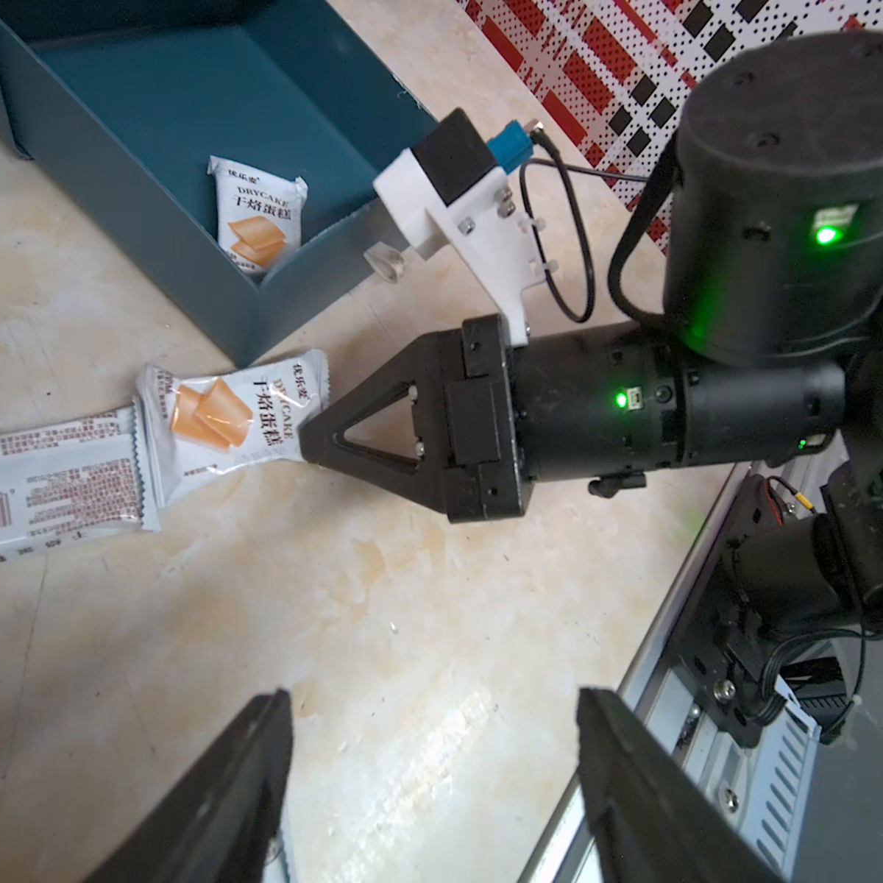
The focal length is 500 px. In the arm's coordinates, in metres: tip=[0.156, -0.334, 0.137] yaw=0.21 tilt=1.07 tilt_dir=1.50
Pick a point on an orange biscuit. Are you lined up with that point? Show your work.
Orange biscuit: pixel (225, 412)
Spot straight below the gripper: (286, 735)
Gap right in the picture ≈ -0.047 m
Gap up in the picture ≈ 0.119 m
Picture right, in the arm's axes = (cos(yaw), sin(yaw)) = (cos(0.21), sin(0.21)) = (0.978, 0.208)
Picture up, in the arm's axes = (-sin(yaw), cos(yaw)) = (-0.208, 0.978)
Move = gap right × picture right + gap up × picture up = -0.047 × (0.978, 0.208) + 0.119 × (-0.208, 0.978) = (-0.071, 0.107) m
New position = tip + move = (0.156, -0.334) + (-0.071, 0.107) = (0.085, -0.227) m
Length of the move = √((-0.071)² + 0.107²) = 0.128 m
Lined up (within 0.02 m)? 0.128 ≥ 0.02, so no
